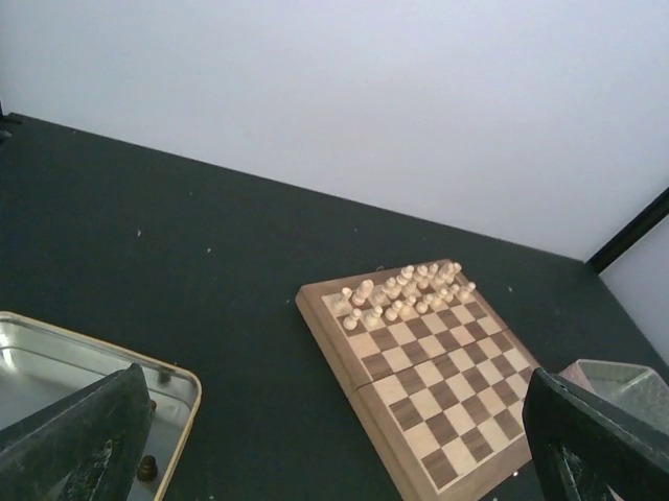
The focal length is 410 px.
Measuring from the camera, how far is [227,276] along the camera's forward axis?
506mm

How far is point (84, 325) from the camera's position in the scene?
0.395 m

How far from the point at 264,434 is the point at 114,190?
37.4cm

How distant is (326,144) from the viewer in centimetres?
69.3

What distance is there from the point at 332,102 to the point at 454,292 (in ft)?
1.136

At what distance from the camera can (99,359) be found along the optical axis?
350mm

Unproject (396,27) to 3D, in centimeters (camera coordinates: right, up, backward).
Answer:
(8.6, 32.0, -57.8)

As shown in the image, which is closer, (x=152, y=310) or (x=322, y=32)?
(x=152, y=310)

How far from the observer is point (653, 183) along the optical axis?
83.4 centimetres

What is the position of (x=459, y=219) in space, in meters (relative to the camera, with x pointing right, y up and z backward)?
(0.254, 0.069, -0.843)

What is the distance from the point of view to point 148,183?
22.66 inches

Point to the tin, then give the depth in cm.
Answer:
(63, 354), 34.9 cm

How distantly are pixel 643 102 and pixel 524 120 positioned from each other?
0.211 metres

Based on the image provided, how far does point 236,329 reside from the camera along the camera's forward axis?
45.7 centimetres

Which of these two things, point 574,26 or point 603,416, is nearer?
point 603,416

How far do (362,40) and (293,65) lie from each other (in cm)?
10.5

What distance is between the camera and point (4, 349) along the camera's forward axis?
346 mm

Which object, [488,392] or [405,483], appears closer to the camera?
[405,483]
